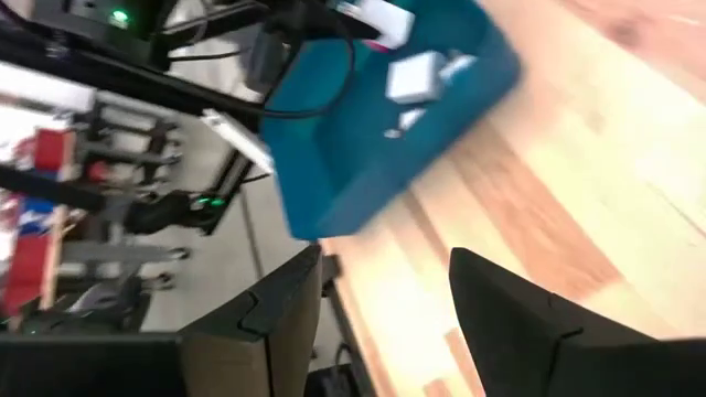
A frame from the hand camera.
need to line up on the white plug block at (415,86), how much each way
right 1.7 inches and up 1.5 inches
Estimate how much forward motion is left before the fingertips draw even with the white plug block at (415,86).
about 9.2 inches
